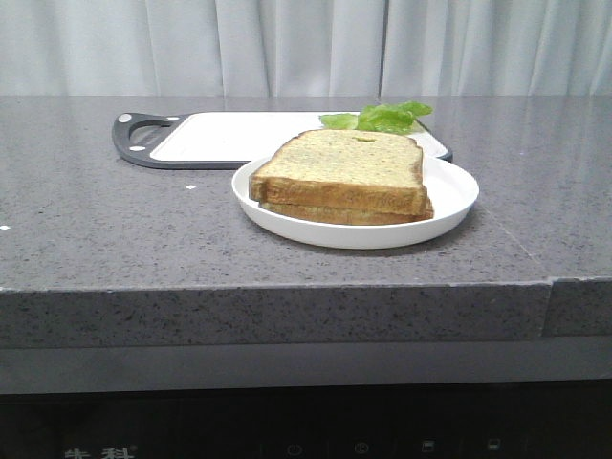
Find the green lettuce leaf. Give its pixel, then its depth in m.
(396, 116), 0.542 m
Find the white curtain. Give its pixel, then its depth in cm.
(49, 48), 81.6 cm
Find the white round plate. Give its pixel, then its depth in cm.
(448, 186), 38.3 cm
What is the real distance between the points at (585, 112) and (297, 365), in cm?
82.9
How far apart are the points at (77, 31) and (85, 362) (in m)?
0.719
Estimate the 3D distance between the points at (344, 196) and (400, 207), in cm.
3.5
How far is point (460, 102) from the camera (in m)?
0.856
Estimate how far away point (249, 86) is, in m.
0.836
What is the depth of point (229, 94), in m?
0.843
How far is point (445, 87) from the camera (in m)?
0.861
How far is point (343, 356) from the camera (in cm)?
30.6
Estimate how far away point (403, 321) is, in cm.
27.1
